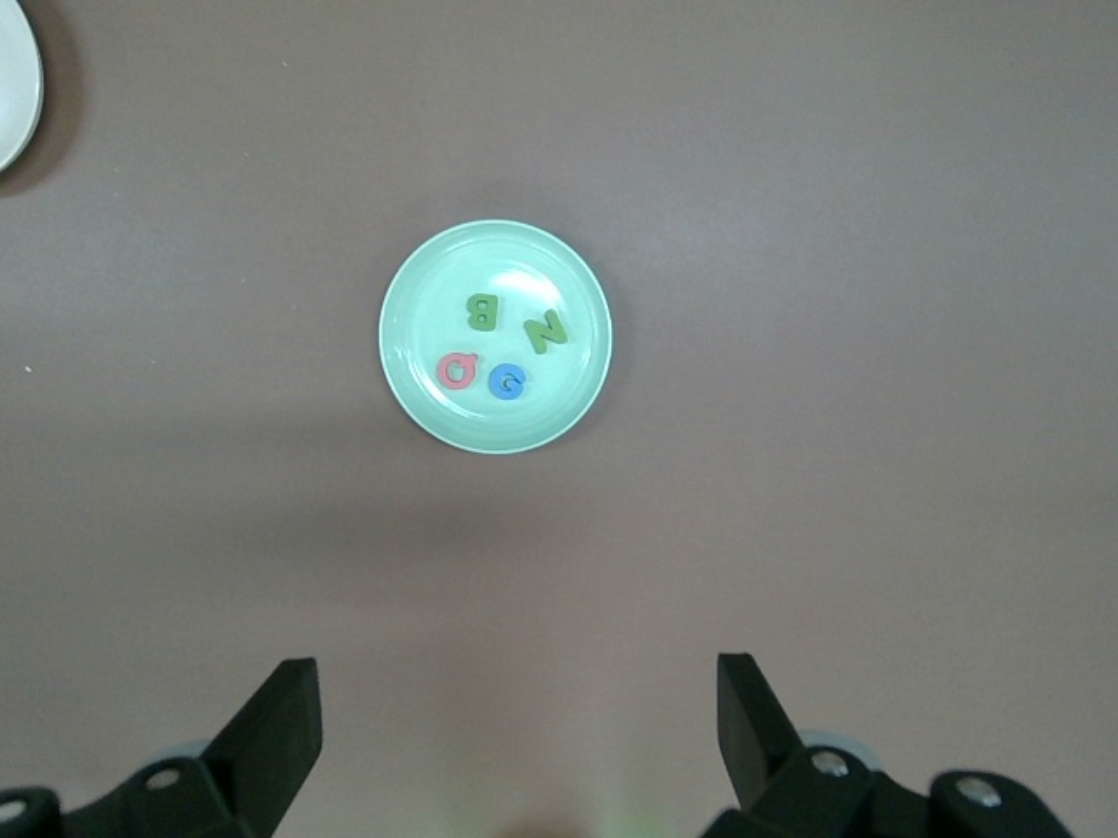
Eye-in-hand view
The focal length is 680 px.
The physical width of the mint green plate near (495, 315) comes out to 19.6 cm.
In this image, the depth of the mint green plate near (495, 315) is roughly 59.2 cm.
